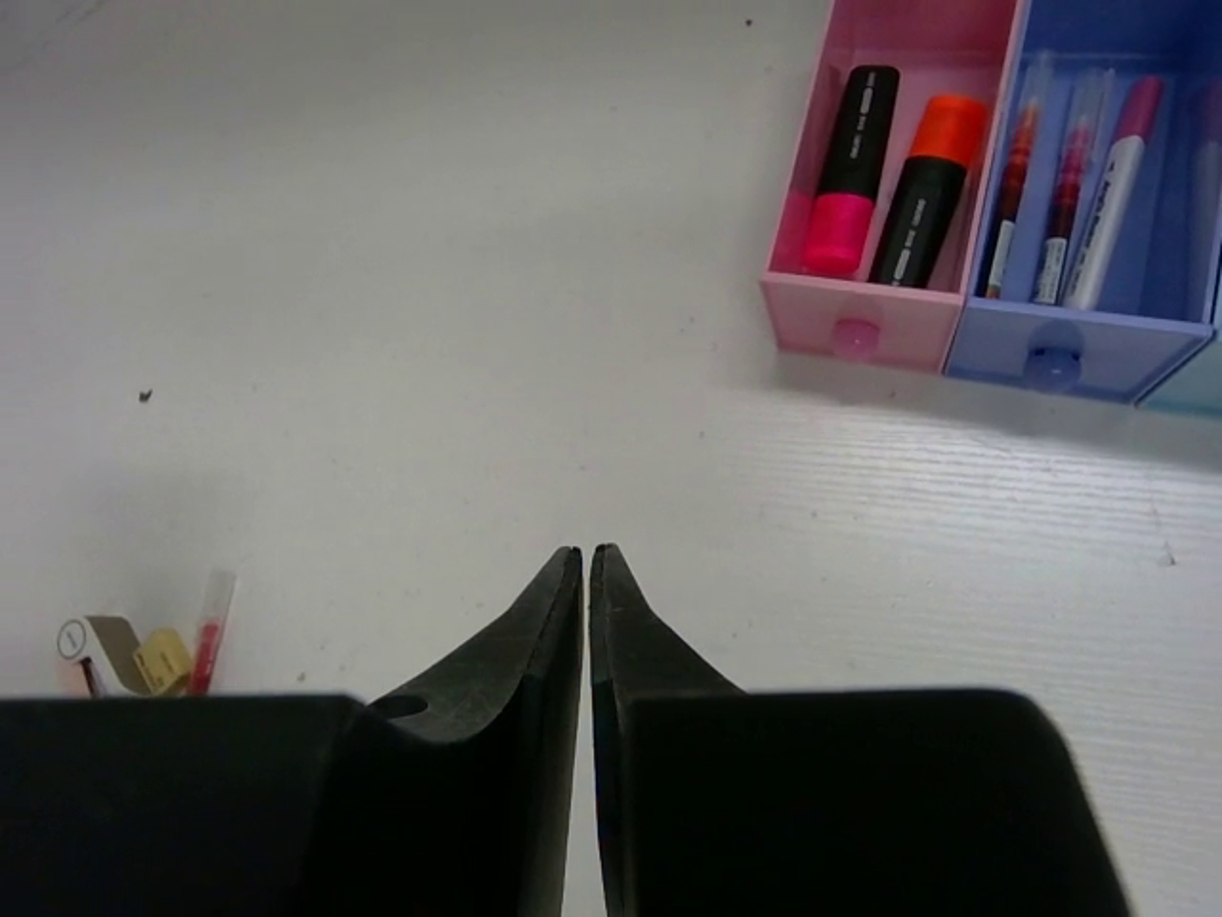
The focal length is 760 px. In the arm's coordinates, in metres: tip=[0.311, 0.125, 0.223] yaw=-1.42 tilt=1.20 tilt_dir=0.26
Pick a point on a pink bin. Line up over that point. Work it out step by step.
Pink bin: pixel (948, 46)
Where the gripper would land: (739, 639)
Gap right in the image ≈ 0.120 m
Gap up in the image ≈ 0.263 m
Image right, in the arm's axes = (cos(yaw), sin(yaw)) = (cos(-1.42), sin(-1.42)) = (0.150, -0.989)
Image up, in the arm's axes = (-sin(yaw), cos(yaw)) = (0.989, 0.150)
Move = gap right × image right + gap up × image up = 0.120 × (0.150, -0.989) + 0.263 × (0.989, 0.150) = (0.278, -0.079) m
Goal = tip + move = (0.311, 0.125) + (0.278, -0.079) = (0.589, 0.046) m
Length of the move = √(0.278² + (-0.079)²) = 0.289 m
Lined up already (within 0.02 m)? 0.289 ≥ 0.02, so no
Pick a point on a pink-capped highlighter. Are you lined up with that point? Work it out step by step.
Pink-capped highlighter: pixel (1138, 115)
Where the gripper would land: (739, 639)
Gap right in the image ≈ 0.189 m
Gap up in the image ≈ 0.209 m
Image right, in the arm's axes = (cos(yaw), sin(yaw)) = (cos(-1.42), sin(-1.42)) = (0.150, -0.989)
Image up, in the arm's axes = (-sin(yaw), cos(yaw)) = (0.989, 0.150)
Move = gap right × image right + gap up × image up = 0.189 × (0.150, -0.989) + 0.209 × (0.989, 0.150) = (0.235, -0.156) m
Goal = tip + move = (0.311, 0.125) + (0.235, -0.156) = (0.546, -0.031) m
Length of the move = √(0.235² + (-0.156)²) = 0.282 m
Lined up (within 0.02 m)? 0.282 ≥ 0.02, so no
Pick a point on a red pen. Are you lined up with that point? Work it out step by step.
Red pen: pixel (218, 597)
Where the gripper would land: (739, 639)
Gap right in the image ≈ -0.285 m
Gap up in the image ≈ 0.033 m
Image right, in the arm's axes = (cos(yaw), sin(yaw)) = (cos(-1.42), sin(-1.42)) = (0.150, -0.989)
Image up, in the arm's axes = (-sin(yaw), cos(yaw)) = (0.989, 0.150)
Move = gap right × image right + gap up × image up = -0.285 × (0.150, -0.989) + 0.033 × (0.989, 0.150) = (-0.010, 0.287) m
Goal = tip + move = (0.311, 0.125) + (-0.010, 0.287) = (0.301, 0.412) m
Length of the move = √((-0.010)² + 0.287²) = 0.287 m
Lined up (within 0.02 m)? 0.287 ≥ 0.02, so no
